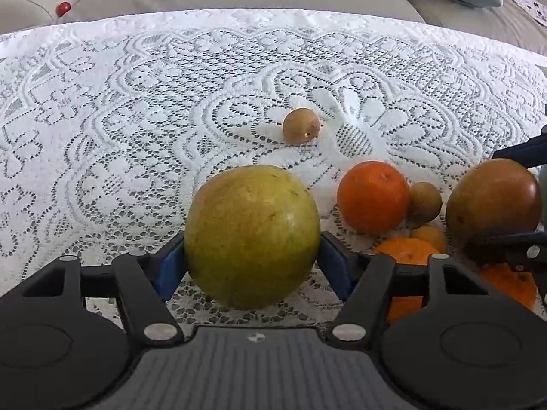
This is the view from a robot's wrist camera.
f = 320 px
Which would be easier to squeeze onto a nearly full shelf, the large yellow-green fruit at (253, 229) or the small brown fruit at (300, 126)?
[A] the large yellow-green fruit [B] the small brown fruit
B
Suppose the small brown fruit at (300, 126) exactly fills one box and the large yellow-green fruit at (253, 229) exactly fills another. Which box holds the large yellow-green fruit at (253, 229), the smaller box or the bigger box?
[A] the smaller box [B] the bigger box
B
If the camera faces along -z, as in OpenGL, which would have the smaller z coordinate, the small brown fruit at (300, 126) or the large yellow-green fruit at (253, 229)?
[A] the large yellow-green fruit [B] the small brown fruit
B
